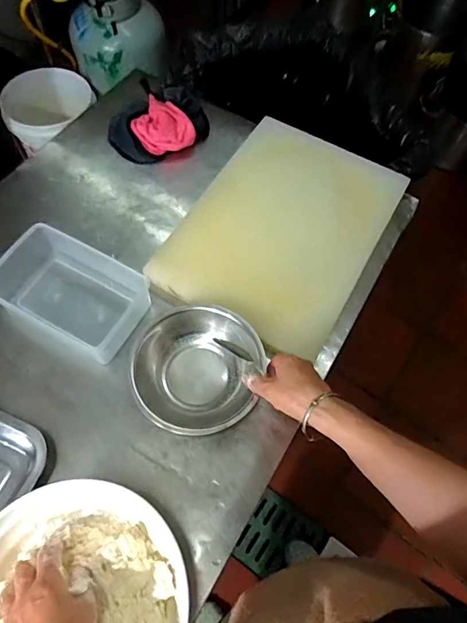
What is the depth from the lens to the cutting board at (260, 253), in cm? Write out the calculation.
Opposite edges: (362, 157), (263, 344)
True size across the line of sight ≈ 32.1 cm
Size in pixels = √((362 − 263)² + (344 − 157)²) = 212 px
Focal length ≈ 430 px
Depth = focal length × true size ÷ size in pixels = 430 × 32.1 ÷ 212 = 65.1 cm
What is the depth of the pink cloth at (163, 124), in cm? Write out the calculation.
Opposite edges: (141, 114), (189, 147)
True size across the line of sight ≈ 9.8 cm
Size in pixels = √((189 − 141)² + (147 − 114)²) = 58 px
Depth = focal length × true size ÷ size in pixels = 430 × 9.8 ÷ 58 = 72.7 cm
